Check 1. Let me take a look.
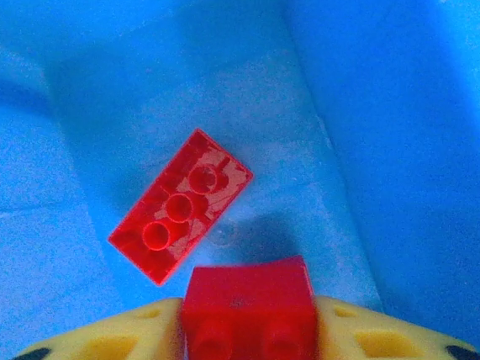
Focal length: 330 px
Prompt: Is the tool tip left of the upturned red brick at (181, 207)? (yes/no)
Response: No

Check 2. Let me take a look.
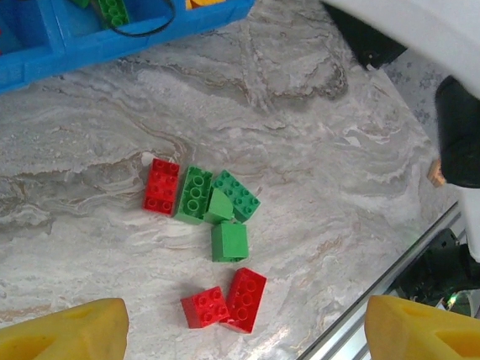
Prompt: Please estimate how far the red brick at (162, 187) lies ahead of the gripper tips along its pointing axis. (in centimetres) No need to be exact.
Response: Approx. 27 cm.

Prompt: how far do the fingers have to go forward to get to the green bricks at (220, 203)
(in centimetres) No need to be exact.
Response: About 27 cm along the axis.

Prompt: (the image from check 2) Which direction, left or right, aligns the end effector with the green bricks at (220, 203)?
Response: Hmm, left.

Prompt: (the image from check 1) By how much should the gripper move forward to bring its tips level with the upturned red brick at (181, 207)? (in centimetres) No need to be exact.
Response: Approx. 5 cm.

